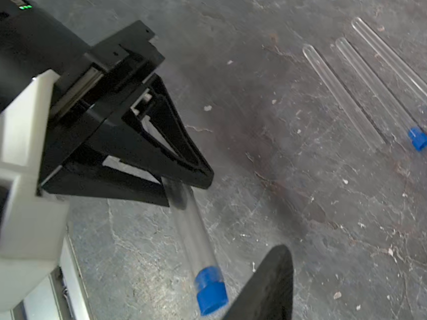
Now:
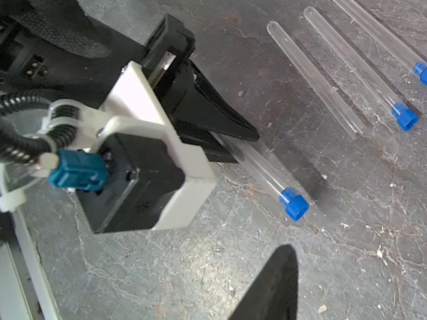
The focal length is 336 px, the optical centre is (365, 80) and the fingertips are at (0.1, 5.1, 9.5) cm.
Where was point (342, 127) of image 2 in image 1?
[364, 141]
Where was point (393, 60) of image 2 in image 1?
[410, 92]
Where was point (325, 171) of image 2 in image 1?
[346, 177]
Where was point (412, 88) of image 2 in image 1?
[424, 117]
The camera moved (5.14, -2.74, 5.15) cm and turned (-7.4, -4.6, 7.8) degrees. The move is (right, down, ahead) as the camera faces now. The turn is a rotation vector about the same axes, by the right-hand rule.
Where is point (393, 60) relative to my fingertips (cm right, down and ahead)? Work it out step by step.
In image 1: (410, 92)
Lens distortion: small
Corrected for the turn = (410, 92) rotated by (7.4, 4.6, -7.8) degrees = (436, 40)
Disparity in x = 436 − 393 = 43 px
Pixels from centre = 436 − 365 = 71 px
Depth = (focal length × move right − pixels from centre × move ahead) ÷ disparity = (336 × 5.14 − 71 × 5.15) ÷ 43 = (1727.04 − 365.65) ÷ 43 = 1361.39 ÷ 43 = 31.7 cm
Right of the camera ≈ 2.6 cm
Down from the camera ≈ -1.7 cm
Offset = (right, down, depth) − fingertips = (2.6, -1.7, 31.7) − (0.1, 5.1, 9.5) = (2.5, -6.8, 22.2) cm
Between the fingers? no
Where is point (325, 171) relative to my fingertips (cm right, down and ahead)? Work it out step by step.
In image 1: (346, 177)
Lens distortion: small
Corrected for the turn = (346, 177) rotated by (7.4, 4.6, -7.8) degrees = (383, 131)
Disparity in x = 383 − 325 = 58 px
Pixels from centre = 383 − 365 = 18 px
Depth = (focal length × move right − pixels from centre × move ahead) ÷ disparity = (336 × 5.14 − 18 × 5.15) ÷ 58 = (1727.04 − 92.7) ÷ 58 = 1634.34 ÷ 58 = 28.2 cm
Right of the camera ≈ -3.4 cm
Down from the camera ≈ 7.2 cm
Offset = (right, down, depth) − fingertips = (-3.4, 7.2, 28.2) − (0.1, 5.1, 9.5) = (-3.5, 2.1, 18.7) cm
Between the fingers? no
